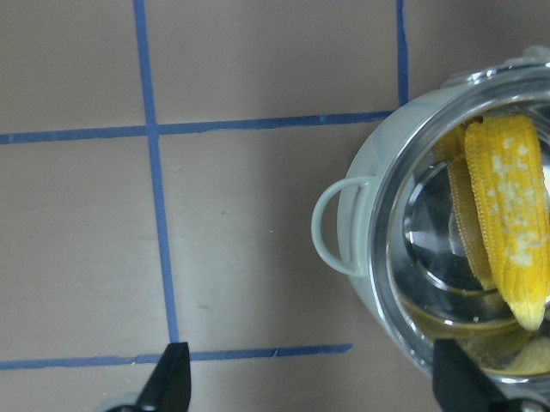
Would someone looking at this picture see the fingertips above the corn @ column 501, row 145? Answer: No.
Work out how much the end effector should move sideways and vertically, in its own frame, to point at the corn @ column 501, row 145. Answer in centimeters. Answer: 16.8 cm to the right, 9.0 cm up.
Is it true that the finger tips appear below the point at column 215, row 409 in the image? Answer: No.
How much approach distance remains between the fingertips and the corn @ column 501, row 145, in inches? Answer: About 6.7 in.
